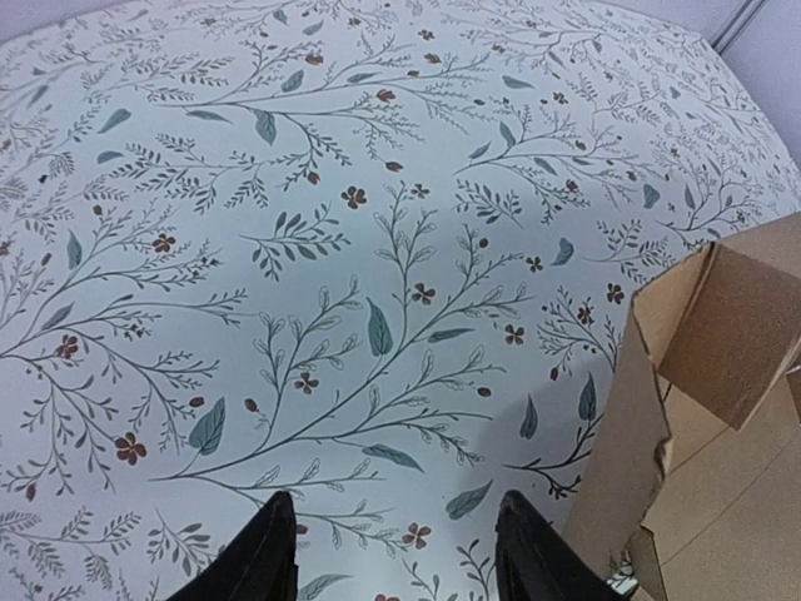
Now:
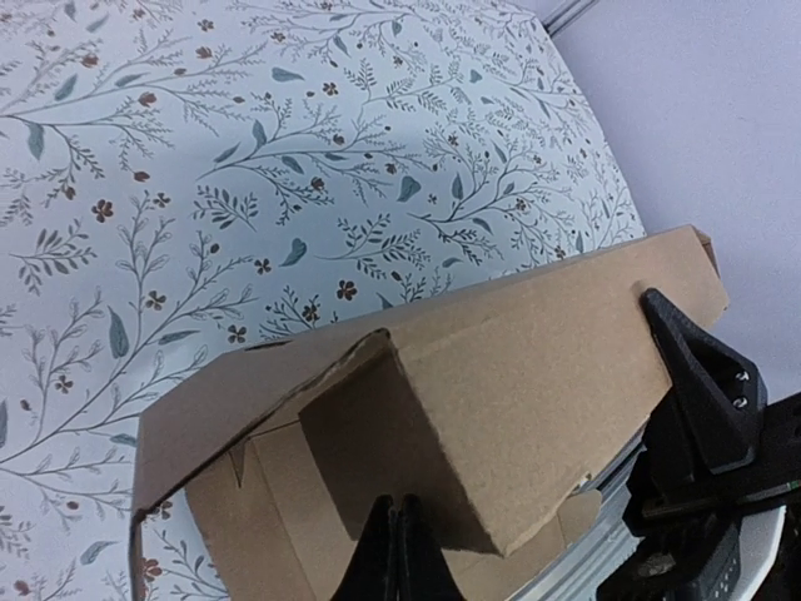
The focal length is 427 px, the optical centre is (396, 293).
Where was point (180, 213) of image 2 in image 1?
[443, 205]
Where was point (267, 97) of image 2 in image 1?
[505, 101]
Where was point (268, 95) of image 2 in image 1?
[506, 100]
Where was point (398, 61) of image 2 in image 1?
[609, 77]
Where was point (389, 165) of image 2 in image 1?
[630, 173]
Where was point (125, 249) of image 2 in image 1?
[385, 238]
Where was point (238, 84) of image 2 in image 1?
[474, 88]
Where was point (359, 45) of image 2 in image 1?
[572, 60]
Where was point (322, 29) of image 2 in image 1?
[535, 44]
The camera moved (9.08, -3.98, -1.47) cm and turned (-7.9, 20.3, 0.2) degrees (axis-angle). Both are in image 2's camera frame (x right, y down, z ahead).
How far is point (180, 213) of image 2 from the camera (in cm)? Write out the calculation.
Same point in image 1: (443, 205)
Lens distortion: too large to triangulate
Depth by eye ~ 28.3 cm
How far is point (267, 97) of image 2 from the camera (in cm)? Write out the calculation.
Same point in image 1: (505, 101)
Lens distortion: too large to triangulate
Depth by eye ~ 34.0 cm
